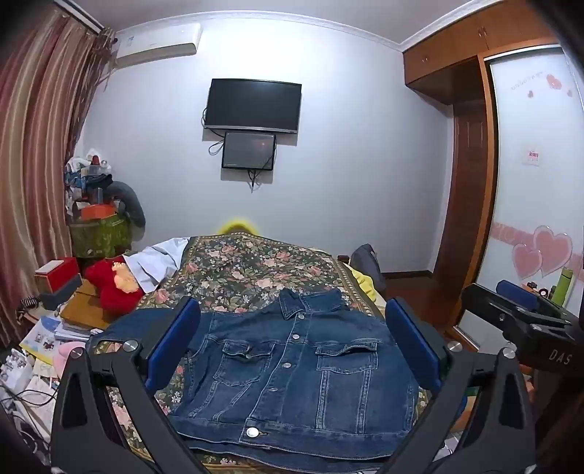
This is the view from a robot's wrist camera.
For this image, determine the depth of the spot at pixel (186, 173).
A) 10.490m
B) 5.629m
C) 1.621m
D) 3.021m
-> C
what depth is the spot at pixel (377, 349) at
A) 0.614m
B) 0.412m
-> B
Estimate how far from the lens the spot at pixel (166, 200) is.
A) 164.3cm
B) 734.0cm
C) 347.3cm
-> A
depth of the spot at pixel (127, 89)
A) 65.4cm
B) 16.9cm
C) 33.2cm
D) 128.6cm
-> D
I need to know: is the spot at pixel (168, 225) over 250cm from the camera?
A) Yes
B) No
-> B
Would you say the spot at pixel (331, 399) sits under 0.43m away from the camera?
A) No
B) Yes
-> B
